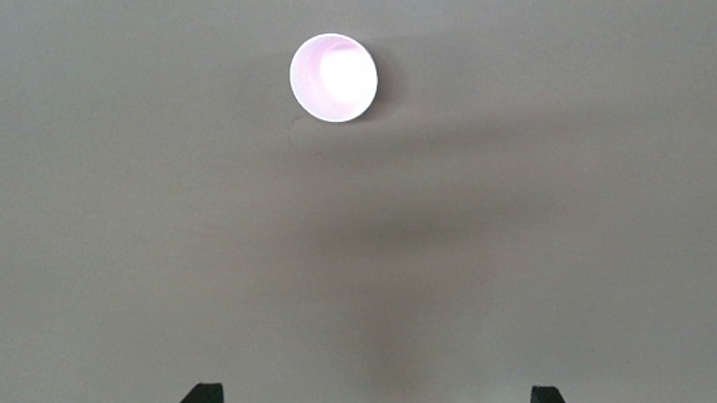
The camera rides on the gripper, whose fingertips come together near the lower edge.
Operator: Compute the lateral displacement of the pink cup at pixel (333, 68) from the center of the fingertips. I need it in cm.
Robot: left: 6.9
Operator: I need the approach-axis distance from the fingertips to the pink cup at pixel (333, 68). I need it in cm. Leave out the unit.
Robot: 36.1
